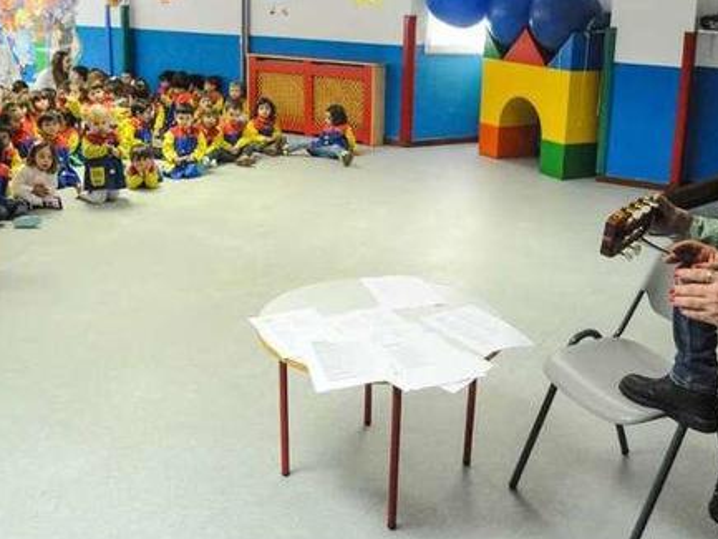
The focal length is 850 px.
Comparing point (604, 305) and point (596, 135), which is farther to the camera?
point (596, 135)

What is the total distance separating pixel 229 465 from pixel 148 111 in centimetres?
566

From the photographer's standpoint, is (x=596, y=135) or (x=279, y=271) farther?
(x=596, y=135)

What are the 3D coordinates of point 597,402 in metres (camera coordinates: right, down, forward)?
(0.65, 0.36, 2.29)

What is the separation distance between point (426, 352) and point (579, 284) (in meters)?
2.41

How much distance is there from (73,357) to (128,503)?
1.17 m

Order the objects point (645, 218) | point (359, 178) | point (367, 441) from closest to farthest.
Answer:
point (645, 218) → point (367, 441) → point (359, 178)

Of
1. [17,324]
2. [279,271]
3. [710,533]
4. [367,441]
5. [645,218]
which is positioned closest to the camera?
[645,218]

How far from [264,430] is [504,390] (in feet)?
3.18

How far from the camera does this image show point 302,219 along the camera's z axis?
18.8 feet

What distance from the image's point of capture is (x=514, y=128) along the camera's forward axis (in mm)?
8105

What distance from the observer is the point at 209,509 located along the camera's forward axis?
2.49 metres

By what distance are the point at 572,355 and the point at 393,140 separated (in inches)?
254

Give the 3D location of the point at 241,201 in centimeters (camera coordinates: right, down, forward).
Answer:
(-86, -50, 623)

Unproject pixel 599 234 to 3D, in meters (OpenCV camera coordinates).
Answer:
(1.57, -0.23, 5.49)

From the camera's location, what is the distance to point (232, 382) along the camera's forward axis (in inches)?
131

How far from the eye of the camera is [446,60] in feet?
28.6

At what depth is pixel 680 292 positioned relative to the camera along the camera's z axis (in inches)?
46.6

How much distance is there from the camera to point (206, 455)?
2.79 meters

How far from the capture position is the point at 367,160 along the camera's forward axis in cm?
791

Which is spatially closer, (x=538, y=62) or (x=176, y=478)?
(x=176, y=478)

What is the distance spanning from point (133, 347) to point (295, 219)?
2.27 metres

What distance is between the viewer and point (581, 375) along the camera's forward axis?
241cm
